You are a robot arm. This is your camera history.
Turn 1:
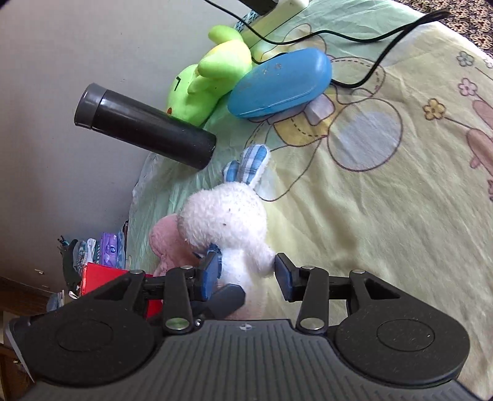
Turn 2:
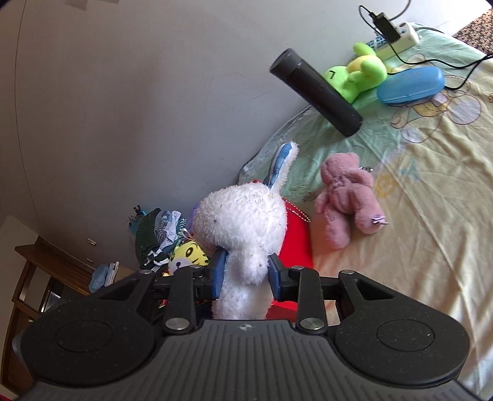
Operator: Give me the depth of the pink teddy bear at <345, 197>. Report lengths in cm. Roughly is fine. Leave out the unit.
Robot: 31
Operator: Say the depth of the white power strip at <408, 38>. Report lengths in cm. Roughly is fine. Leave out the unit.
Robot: 32
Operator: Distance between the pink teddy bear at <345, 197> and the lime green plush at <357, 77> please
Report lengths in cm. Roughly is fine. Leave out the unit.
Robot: 27
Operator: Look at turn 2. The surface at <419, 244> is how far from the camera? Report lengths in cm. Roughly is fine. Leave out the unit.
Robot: 21
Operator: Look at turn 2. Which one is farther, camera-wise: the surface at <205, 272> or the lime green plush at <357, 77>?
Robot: lime green plush at <357, 77>
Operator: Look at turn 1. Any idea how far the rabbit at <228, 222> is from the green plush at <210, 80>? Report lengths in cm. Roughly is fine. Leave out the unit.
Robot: 23
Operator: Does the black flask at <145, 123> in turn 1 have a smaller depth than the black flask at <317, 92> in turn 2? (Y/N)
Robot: Y
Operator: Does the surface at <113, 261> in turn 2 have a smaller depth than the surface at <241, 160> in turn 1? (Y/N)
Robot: N
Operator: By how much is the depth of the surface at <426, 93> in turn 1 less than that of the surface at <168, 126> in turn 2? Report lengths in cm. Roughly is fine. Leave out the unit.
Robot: 65
